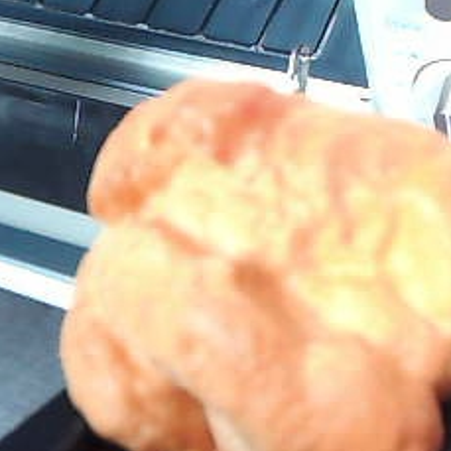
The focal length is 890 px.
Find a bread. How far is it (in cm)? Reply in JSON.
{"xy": [294, 302], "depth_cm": 9.5}
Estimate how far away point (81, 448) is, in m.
0.10
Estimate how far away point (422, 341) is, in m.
0.09
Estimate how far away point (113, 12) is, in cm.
43.4
